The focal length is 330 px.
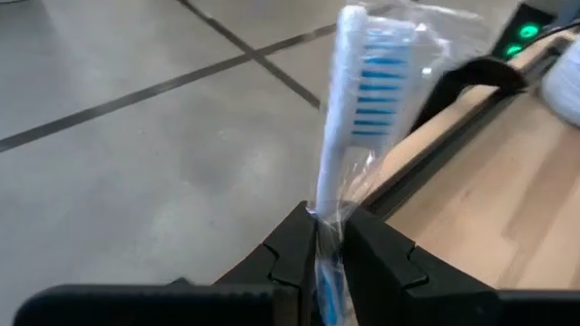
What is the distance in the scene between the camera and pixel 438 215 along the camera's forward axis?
0.891 ft

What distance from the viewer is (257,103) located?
166.9 cm

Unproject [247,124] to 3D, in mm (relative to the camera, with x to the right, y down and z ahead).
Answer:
(-195, -177, 1560)

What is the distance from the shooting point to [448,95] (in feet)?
1.26

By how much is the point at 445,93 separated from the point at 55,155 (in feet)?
4.79

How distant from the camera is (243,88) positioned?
1.73 meters

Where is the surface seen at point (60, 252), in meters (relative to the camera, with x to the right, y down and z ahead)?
(-0.739, 0.288, 1.079)

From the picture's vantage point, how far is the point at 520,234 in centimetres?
26.7

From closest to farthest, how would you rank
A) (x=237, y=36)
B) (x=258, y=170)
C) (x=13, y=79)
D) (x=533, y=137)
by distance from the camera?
(x=533, y=137), (x=258, y=170), (x=13, y=79), (x=237, y=36)

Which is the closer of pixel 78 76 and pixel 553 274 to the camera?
pixel 553 274

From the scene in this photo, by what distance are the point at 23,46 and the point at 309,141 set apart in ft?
5.23

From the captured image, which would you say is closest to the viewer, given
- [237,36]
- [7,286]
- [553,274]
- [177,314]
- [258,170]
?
[177,314]

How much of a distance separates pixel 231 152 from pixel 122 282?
2.078 ft

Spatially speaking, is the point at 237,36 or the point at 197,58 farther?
the point at 237,36

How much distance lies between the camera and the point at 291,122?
5.242 feet

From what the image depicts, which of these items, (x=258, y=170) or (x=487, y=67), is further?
(x=258, y=170)

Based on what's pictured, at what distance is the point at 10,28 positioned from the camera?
186.3 cm

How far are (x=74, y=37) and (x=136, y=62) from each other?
0.43m

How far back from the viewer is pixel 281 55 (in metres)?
1.99

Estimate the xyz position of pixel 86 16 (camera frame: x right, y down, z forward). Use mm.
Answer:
(-1228, -882, 2021)

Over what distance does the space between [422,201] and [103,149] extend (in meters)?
1.40

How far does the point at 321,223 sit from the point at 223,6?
8.236 ft

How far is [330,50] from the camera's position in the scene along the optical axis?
2090mm
